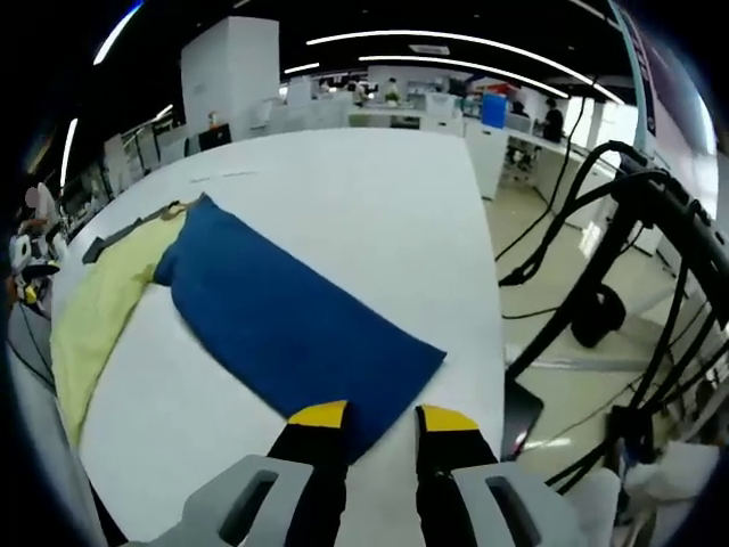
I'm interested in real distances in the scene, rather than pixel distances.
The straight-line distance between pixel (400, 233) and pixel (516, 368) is 40 centimetres.
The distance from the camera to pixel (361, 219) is 25 centimetres.
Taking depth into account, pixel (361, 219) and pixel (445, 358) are 17 centimetres apart.
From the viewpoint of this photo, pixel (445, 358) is 13 centimetres away.
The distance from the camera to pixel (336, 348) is 14 centimetres.
